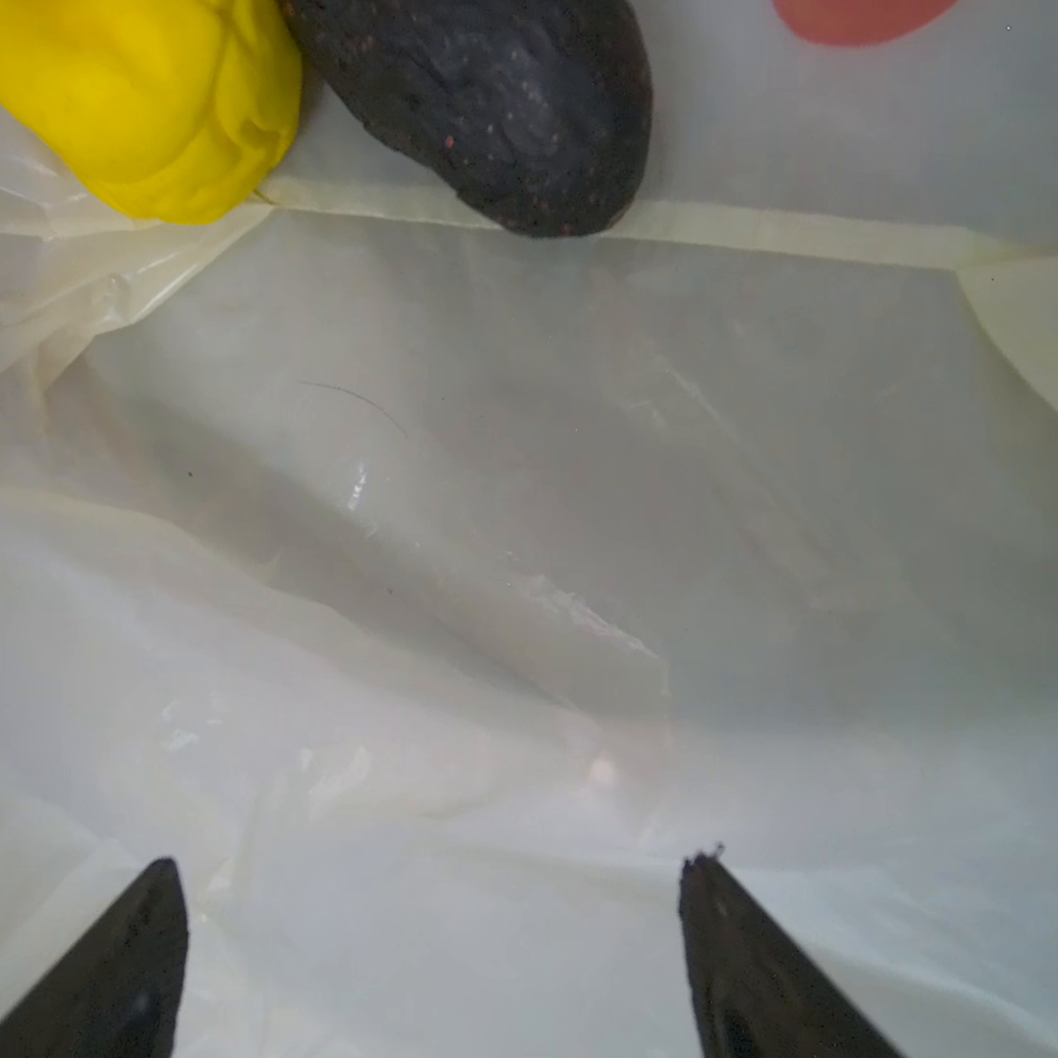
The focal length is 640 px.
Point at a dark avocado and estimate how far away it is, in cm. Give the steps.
Pixel: (477, 91)
Endpoints: (343, 104), (652, 104)
Apparent size = 652 - 343 = 309 px
Physical size ~ 6.1 cm
Distance = focal length * physical size / apparent size = 640 * 6.1 / 309 = 12.6 cm
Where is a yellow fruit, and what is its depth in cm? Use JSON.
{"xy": [131, 78], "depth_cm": 12.7}
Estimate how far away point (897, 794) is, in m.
0.170
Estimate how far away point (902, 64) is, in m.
0.138
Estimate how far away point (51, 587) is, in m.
0.214
